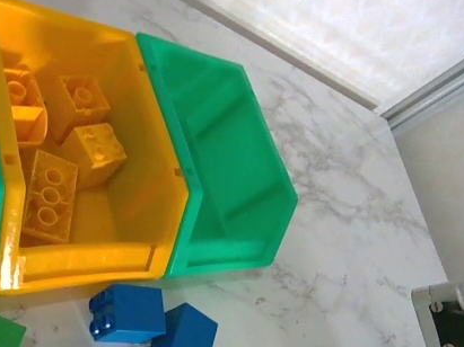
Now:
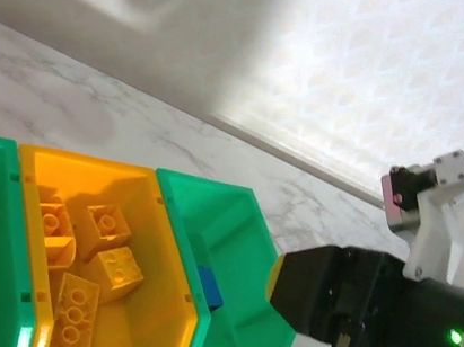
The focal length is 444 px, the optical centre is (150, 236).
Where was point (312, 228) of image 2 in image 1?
[303, 124]
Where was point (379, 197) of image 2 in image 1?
[370, 99]
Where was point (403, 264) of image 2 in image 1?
moved
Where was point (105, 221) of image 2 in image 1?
[80, 94]
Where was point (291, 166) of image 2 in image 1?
[282, 59]
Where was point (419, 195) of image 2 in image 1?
moved
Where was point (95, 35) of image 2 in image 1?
out of view
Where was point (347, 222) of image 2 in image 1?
[338, 121]
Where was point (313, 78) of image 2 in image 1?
out of view
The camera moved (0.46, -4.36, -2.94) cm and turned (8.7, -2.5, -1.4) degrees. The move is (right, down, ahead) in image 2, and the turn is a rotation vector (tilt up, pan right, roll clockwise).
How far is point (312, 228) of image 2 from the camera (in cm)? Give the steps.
Match in image 1: (303, 124)
Lens distortion: small
With the camera's turn undone = (303, 124) rotated by (-8.7, 2.5, 1.4) degrees = (323, 196)
Parallax in y = 196 − 228 = -32 px
Pixels from centre = 196 − 236 = -40 px
Depth = (focal length × move down − pixels from centre × move ahead) ÷ parallax = (444 × (-4.36) − (-40) × (-2.94)) ÷ (-32) = (-1935.84 − 117.6) ÷ (-32) = -2053.44 ÷ (-32) = 64.2 cm
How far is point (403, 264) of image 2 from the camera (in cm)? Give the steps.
Match in image 1: it moved, so can't triangulate
Estimated depth ≈ 25.0 cm
